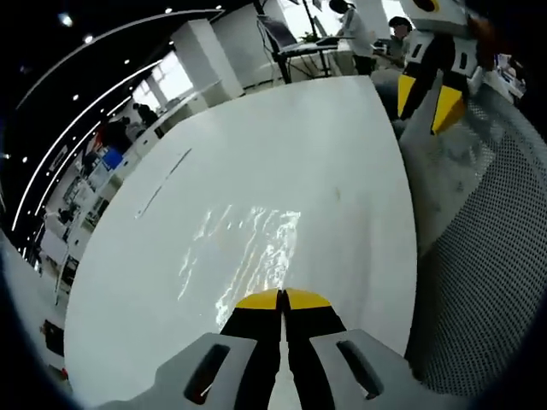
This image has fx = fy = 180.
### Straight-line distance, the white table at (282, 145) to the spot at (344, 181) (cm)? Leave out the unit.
16.1

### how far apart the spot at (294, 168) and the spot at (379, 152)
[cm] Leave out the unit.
14.4

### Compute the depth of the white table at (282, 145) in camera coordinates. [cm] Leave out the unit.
34.7

